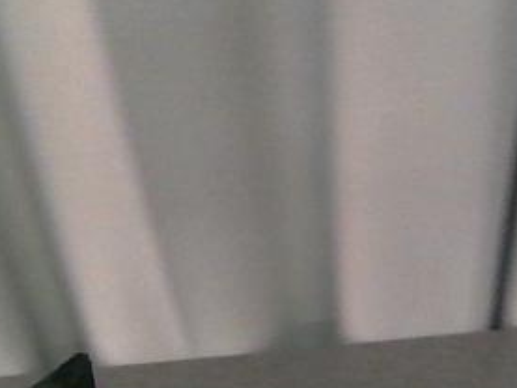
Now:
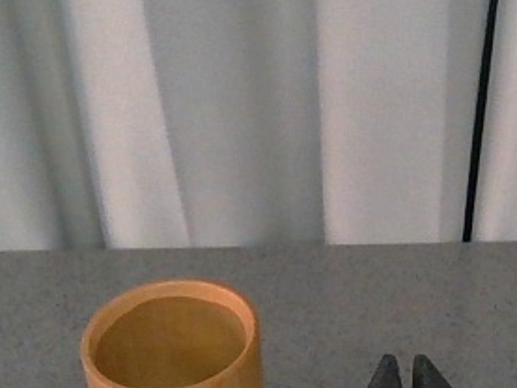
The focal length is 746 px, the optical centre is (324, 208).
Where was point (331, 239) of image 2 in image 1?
[349, 336]
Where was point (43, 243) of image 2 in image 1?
[17, 366]
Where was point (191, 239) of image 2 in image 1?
[190, 350]
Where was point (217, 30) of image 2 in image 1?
[211, 134]
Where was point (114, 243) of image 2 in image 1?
[101, 360]
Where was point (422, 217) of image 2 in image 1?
[452, 306]
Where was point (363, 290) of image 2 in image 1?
out of view
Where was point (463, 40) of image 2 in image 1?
[503, 124]
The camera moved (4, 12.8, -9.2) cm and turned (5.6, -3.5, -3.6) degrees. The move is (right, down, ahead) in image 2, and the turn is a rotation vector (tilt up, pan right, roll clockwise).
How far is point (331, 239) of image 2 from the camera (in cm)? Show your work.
In image 1: (349, 336)
Lens distortion: small
Without the rotation = (349, 336) rotated by (-5.6, 3.5, 3.6) degrees = (385, 416)
Parallax in y = 416 − 239 = 177 px
Pixels from centre = 416 − 208 = 208 px
Depth = (focal length × move down − pixels from centre × move ahead) ÷ parallax = (746 × 12.8 − 208 × (-9.2)) ÷ 177 = (9548.8 − (-1913.6)) ÷ 177 = 11462.4 ÷ 177 = 64.8 cm
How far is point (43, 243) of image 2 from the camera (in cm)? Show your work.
In image 1: (17, 366)
Lens distortion: small
Without the rotation = (17, 366) rotated by (-5.6, 3.5, 3.6) degrees = (51, 421)
Parallax in y = 421 − 243 = 178 px
Pixels from centre = 421 − 208 = 213 px
Depth = (focal length × move down − pixels from centre × move ahead) ÷ parallax = (746 × 12.8 − 213 × (-9.2)) ÷ 178 = (9548.8 − (-1959.6)) ÷ 178 = 11508.4 ÷ 178 = 64.7 cm
